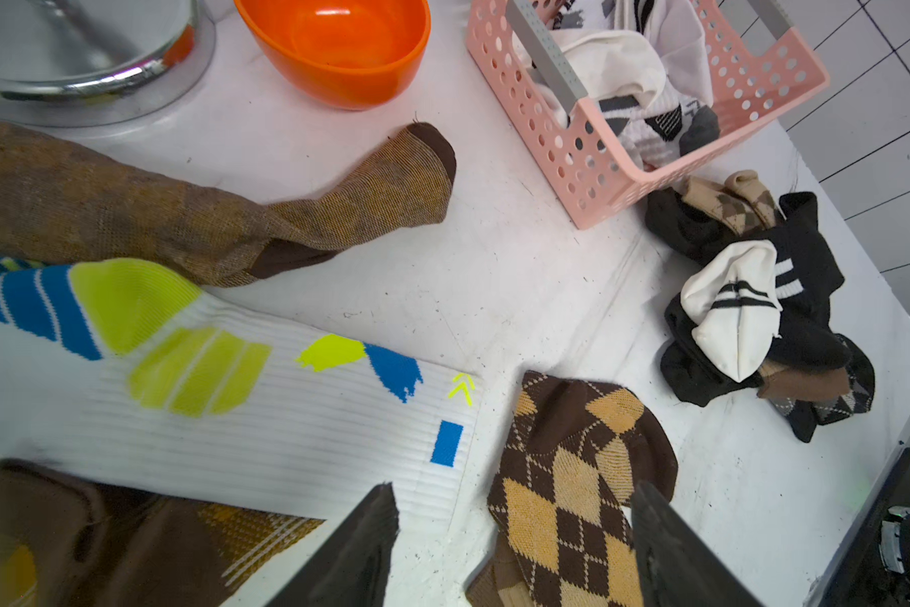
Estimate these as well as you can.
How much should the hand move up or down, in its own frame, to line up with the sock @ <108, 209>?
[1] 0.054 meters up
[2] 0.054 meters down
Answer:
1
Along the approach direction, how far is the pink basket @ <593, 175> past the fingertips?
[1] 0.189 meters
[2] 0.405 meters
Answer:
1
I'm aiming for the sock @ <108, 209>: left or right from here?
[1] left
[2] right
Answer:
1
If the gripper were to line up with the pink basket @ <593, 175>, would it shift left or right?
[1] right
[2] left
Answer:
1
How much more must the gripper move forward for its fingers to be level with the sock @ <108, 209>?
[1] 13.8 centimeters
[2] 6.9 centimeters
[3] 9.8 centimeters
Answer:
3
